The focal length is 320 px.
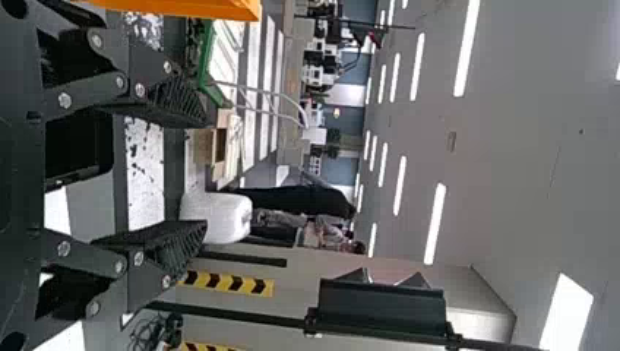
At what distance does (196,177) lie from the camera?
2823 mm

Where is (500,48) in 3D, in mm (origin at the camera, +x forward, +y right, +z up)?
(3141, 1904, 1252)

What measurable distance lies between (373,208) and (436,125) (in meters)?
4.918

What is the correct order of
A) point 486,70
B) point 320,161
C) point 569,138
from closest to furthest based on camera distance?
point 569,138
point 486,70
point 320,161

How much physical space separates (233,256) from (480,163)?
8.608 ft

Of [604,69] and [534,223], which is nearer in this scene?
[604,69]

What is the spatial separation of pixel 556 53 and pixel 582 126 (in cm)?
68.4

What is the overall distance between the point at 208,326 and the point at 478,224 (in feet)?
8.890

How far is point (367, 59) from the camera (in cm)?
1270.6

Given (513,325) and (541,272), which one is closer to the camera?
(541,272)

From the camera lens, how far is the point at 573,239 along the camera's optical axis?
1.947 metres

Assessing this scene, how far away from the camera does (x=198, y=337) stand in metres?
2.652

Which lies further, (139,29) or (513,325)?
(513,325)

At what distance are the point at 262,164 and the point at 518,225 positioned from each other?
3986mm

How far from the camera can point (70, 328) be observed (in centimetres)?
53.6

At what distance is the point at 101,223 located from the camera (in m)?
1.659

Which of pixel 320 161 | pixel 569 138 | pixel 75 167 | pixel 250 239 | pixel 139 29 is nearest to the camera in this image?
pixel 75 167

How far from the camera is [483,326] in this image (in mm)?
2458

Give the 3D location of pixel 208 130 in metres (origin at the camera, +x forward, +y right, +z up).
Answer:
(2.655, -0.852, 0.362)

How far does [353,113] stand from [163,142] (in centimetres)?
1143.6

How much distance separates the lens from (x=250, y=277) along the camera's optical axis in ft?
8.779

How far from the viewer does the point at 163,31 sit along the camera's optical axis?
203.2cm

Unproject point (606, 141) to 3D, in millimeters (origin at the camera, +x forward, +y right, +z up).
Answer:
(1803, 1696, 189)
